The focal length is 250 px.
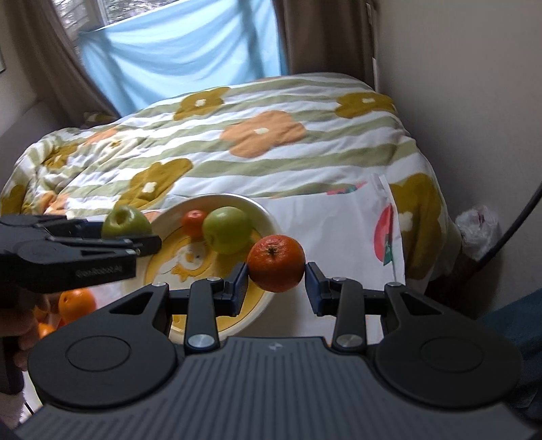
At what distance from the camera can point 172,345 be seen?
0.052m

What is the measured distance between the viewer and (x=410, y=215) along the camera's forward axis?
487 mm

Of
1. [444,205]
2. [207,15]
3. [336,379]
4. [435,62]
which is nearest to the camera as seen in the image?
[336,379]

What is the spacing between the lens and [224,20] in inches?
44.73

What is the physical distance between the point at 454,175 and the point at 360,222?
0.648 metres

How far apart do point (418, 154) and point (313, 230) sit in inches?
17.93

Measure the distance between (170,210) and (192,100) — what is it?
0.982 m

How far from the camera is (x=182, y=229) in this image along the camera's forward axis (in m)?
0.327

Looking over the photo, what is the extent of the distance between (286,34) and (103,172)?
111.0cm

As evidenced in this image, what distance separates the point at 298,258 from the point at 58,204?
117.4 centimetres

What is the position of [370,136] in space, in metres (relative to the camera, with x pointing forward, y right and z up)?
(0.680, 0.280, 0.209)

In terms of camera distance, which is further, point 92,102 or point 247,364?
point 92,102

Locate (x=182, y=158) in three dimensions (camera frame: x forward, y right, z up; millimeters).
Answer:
(787, -303, 162)

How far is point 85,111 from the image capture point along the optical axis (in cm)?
136.7

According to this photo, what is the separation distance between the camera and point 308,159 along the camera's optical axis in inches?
27.01

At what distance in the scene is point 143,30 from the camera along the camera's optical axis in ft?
3.602

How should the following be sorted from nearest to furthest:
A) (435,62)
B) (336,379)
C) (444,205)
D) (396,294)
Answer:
(336,379), (396,294), (444,205), (435,62)

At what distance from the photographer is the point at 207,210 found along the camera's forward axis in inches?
12.77

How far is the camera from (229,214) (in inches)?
10.69

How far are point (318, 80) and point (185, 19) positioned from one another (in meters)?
0.884

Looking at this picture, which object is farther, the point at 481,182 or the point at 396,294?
the point at 481,182

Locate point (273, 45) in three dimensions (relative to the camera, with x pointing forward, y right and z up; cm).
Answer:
(127.8, -0.2, 96.1)

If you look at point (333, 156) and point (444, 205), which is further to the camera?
point (333, 156)
